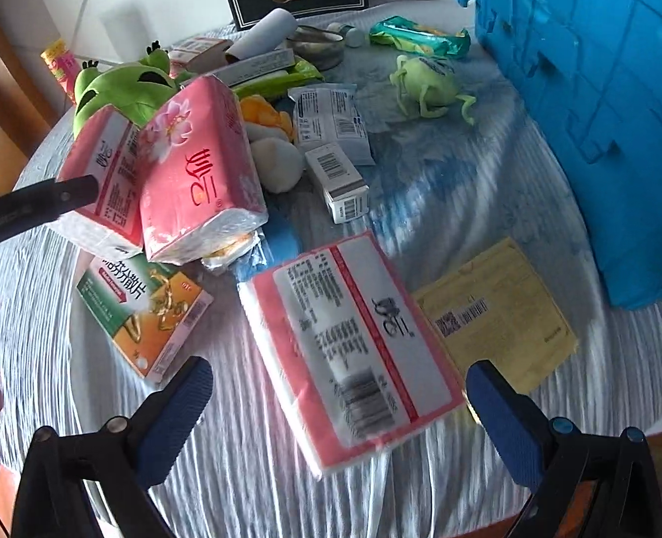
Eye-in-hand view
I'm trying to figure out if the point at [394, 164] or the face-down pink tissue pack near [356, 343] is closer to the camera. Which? the face-down pink tissue pack near [356, 343]
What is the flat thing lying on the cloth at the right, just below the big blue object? It's a yellowish-brown padded-looking envelope with a printed code on it.
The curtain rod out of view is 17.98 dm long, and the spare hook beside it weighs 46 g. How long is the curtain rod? The curtain rod is 17.98 dm long.
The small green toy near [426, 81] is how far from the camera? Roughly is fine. 248 mm
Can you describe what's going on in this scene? A cluttered table covered with a pale, wrinkled cloth holds pink packs, boxes, packets and soft toys. Two dark gripper fingers reach in from the bottom, and a bright blue object stands on the right.
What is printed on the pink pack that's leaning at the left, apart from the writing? It has a pink flower printed on it.
